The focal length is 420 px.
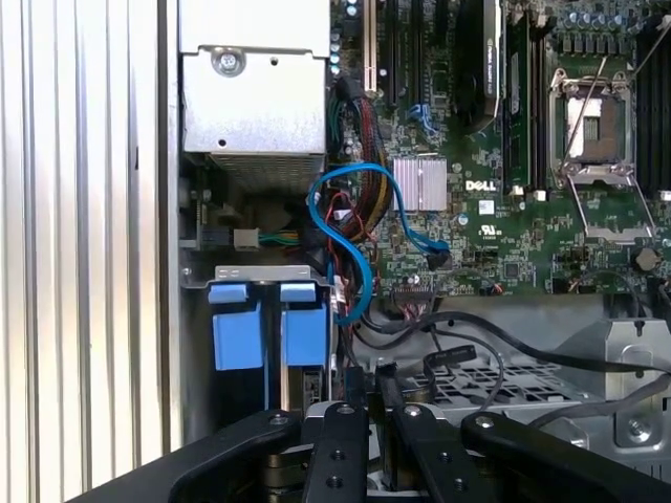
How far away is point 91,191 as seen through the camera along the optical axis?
0.326m

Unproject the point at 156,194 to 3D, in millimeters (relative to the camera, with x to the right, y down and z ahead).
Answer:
(-144, -51, 334)

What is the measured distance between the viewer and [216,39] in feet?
0.580

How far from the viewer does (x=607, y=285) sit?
35.9 centimetres

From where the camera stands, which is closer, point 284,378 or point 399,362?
point 284,378

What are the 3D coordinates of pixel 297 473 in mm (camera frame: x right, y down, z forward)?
(-10, 56, 107)

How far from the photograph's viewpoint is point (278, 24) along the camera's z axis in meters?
0.180

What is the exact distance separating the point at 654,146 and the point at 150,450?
49.7cm

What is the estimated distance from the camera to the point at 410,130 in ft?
1.105

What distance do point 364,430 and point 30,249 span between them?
0.327 m

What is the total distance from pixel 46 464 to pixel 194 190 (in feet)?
0.906

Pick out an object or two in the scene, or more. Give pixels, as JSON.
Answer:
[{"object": "curling blue cable", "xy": [364, 275]}]

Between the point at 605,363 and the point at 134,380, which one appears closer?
the point at 605,363

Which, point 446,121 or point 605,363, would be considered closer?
point 605,363

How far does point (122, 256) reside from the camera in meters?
0.329

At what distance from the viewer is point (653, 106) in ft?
1.173

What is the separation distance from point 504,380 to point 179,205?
0.873ft

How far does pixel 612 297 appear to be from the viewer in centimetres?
37.2
